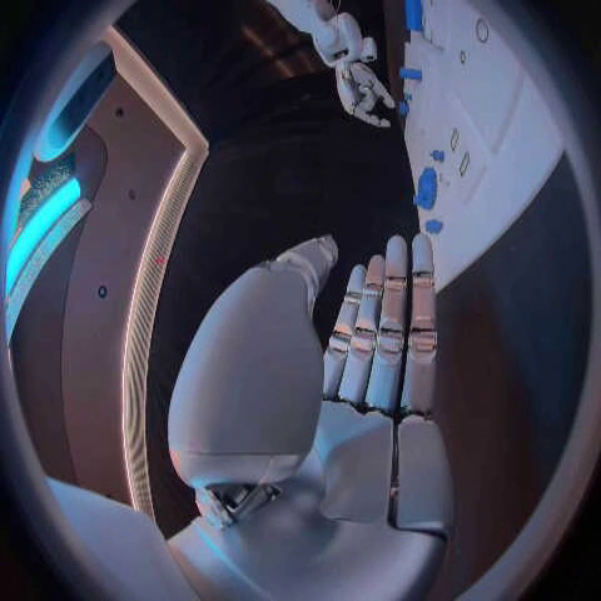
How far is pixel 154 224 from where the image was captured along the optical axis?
1.067 metres

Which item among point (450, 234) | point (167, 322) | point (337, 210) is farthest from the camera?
point (167, 322)

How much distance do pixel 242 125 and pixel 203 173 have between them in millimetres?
491

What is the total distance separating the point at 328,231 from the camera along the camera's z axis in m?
0.694

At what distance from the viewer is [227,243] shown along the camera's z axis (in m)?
0.886

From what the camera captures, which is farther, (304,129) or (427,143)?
(304,129)

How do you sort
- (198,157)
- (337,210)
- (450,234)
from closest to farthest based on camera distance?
(450,234) → (337,210) → (198,157)

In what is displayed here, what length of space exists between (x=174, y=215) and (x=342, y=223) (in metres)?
1.428

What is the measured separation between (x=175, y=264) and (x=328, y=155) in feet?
3.915

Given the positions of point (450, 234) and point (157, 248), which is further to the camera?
point (157, 248)

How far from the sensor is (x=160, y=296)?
105.1 cm

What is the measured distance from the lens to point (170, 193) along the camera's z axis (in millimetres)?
1159

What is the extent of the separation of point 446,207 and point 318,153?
2.761 feet

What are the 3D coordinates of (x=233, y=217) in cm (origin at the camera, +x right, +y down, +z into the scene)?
(-41.0, -39.6, 91.6)

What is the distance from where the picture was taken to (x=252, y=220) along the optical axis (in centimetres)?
85.4

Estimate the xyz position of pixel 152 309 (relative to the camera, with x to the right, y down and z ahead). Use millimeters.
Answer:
(-1164, 61, 1006)

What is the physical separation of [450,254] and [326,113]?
1.173 m

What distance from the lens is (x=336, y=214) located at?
0.696 m

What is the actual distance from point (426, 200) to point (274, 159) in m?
0.961

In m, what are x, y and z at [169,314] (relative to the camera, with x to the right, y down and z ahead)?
(-0.920, 0.082, 0.961)

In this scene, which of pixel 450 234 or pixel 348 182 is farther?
pixel 348 182

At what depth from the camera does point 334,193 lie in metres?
0.719

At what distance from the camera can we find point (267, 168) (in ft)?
2.986
